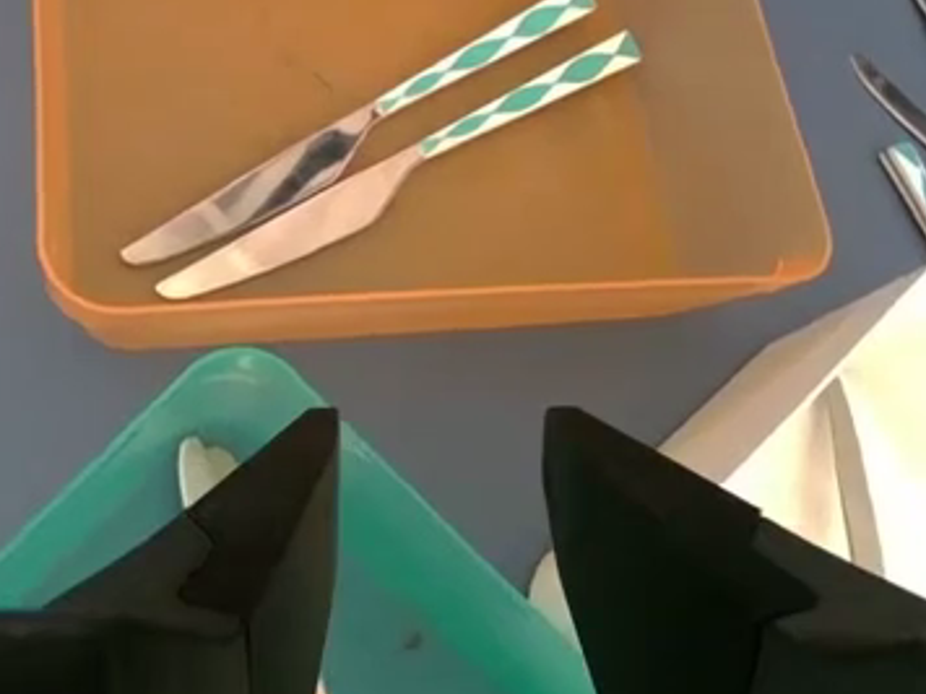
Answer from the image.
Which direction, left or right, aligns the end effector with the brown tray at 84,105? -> Left
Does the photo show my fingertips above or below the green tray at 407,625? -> Above
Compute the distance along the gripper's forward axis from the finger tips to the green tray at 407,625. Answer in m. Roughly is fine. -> 0.12 metres
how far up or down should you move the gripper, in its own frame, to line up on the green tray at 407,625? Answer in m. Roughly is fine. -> Down 0.13 metres
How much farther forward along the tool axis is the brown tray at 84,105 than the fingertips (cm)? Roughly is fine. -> 20 centimetres
